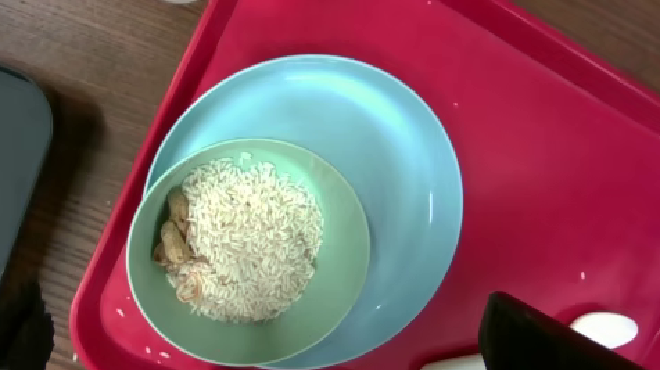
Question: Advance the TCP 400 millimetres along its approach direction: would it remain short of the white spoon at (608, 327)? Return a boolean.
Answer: false

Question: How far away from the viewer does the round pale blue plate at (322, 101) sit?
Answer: ~259 millimetres

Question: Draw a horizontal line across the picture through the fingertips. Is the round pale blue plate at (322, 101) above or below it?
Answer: above

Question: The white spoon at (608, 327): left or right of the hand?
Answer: right

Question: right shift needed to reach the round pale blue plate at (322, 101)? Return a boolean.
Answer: true

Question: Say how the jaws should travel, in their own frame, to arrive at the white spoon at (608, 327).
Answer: 239 millimetres to the right, then 171 millimetres down, then 156 millimetres forward

